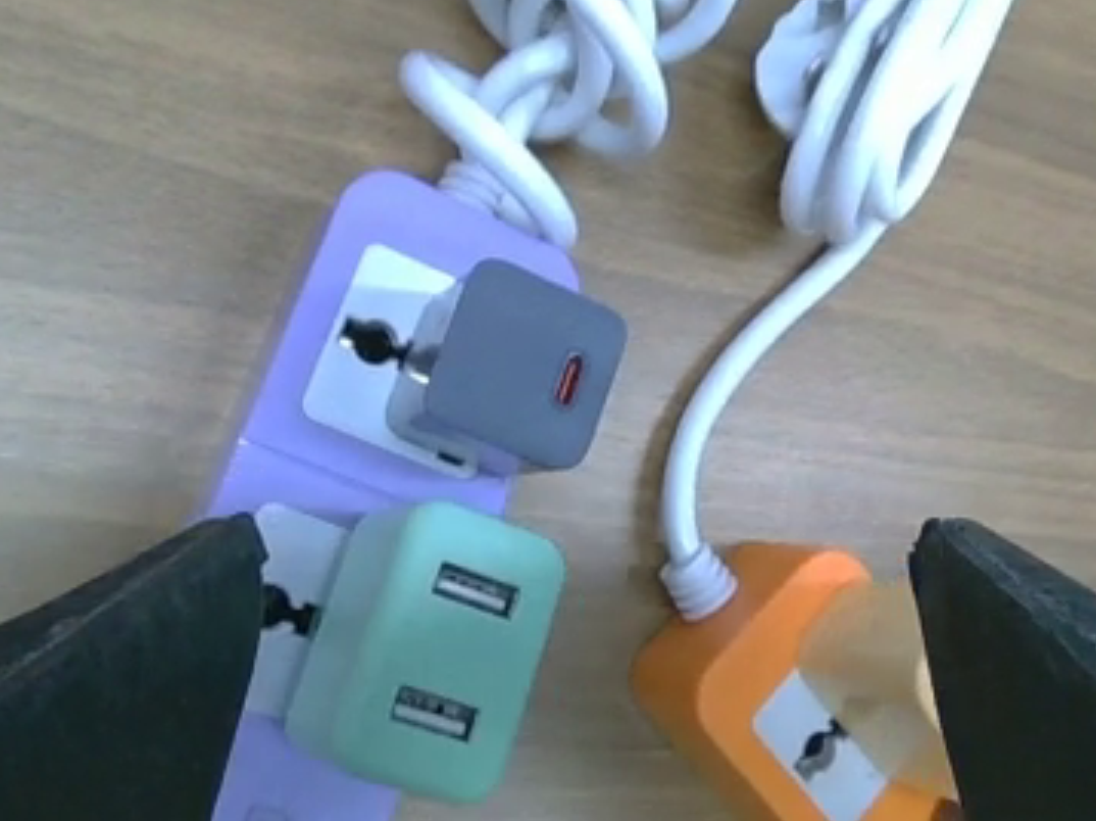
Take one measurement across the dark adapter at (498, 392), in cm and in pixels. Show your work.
Physical span ~ 3.0 cm
Opposite edges: (475, 454), (541, 279)
Span in the image = sqrt((541 - 475)**2 + (454 - 279)**2) = 187 px
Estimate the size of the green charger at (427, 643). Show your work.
Physical span ~ 3.9 cm
Opposite edges: (382, 783), (471, 509)
Span in the image = sqrt((471 - 382)**2 + (783 - 509)**2) = 288 px
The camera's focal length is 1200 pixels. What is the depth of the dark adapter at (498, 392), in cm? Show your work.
Depth = focal length * physical span / span in the image = 1200 * 3.0 / 187 = 19.3 cm
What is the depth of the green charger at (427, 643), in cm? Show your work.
Depth = focal length * physical span / span in the image = 1200 * 3.9 / 288 = 16.2 cm
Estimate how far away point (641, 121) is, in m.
0.24
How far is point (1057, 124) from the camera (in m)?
0.32
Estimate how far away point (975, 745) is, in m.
0.13
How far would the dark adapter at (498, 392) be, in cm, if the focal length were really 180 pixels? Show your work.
Depth = focal length * physical span / span in the image = 180 * 3.0 / 187 = 2.9 cm
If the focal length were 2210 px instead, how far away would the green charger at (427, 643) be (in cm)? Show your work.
Depth = focal length * physical span / span in the image = 2210 * 3.9 / 288 = 29.9 cm
